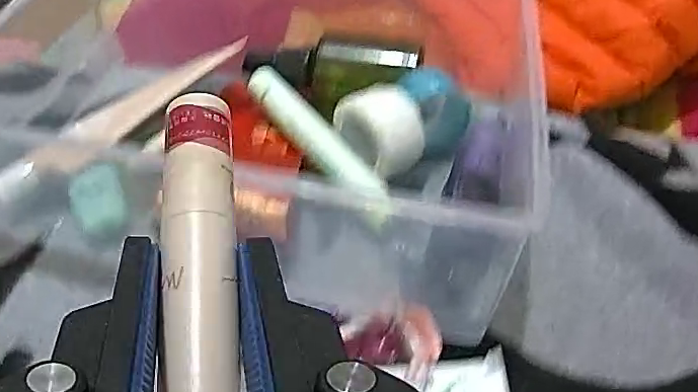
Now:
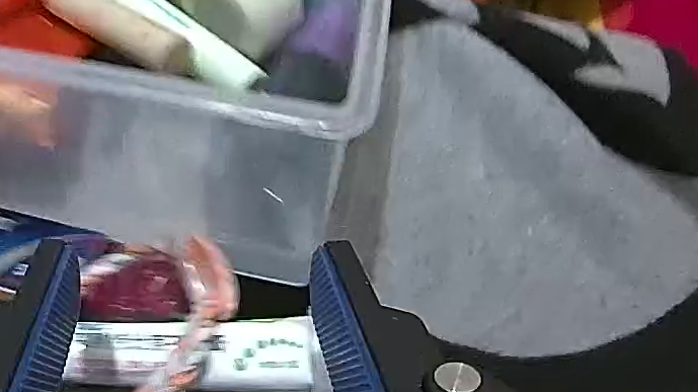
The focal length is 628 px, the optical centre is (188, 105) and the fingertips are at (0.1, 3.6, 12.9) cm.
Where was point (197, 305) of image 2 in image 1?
[414, 354]
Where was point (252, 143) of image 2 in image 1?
[442, 238]
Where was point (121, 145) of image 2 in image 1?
[333, 238]
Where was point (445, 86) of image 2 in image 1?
[568, 194]
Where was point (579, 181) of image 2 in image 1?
[667, 259]
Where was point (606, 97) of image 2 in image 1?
[684, 196]
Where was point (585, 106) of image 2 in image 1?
[670, 203]
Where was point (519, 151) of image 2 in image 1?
[623, 240]
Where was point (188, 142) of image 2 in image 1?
[391, 237]
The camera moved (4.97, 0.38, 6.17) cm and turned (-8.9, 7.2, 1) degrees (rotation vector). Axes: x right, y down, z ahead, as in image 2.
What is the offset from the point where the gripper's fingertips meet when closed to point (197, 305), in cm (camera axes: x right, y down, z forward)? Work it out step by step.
In image 1: (414, 354)
Lens distortion: too large to triangulate
Depth by eye ≈ 14.7 cm
Right of the camera ≈ 0.2 cm
Down from the camera ≈ 4.9 cm
From the fingertips = (right, down, depth) - fingertips = (0.2, 4.9, 14.7) - (0.1, 3.6, 12.9) = (0.1, 1.3, 1.8) cm
Between the fingers? maybe
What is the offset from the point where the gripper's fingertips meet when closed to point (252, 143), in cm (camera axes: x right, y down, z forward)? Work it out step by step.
In image 1: (442, 238)
Lens distortion: too large to triangulate
Depth by eye ≈ 11.9 cm
Right of the camera = (x - centre x) * depth / focal length = (252 - 188) * 11.9 / 628 = 1.2 cm
Down from the camera = (y - centre y) * depth / focal length = (143 - 105) * 11.9 / 628 = 0.7 cm
From the fingertips = (right, down, depth) - fingertips = (1.2, 0.7, 11.9) - (0.1, 3.6, 12.9) = (1.1, -2.9, -1.0) cm
Between the fingers? no
